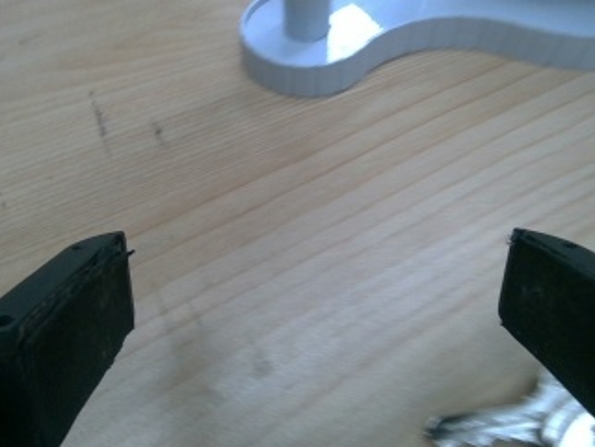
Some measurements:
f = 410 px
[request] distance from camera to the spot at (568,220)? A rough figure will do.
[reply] 6 in.
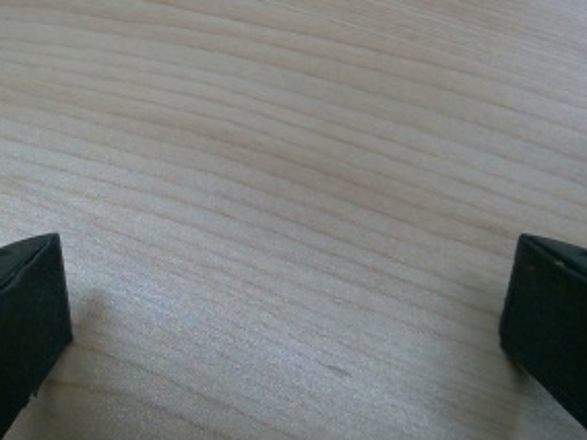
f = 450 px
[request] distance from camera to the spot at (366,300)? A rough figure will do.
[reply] 4 in.
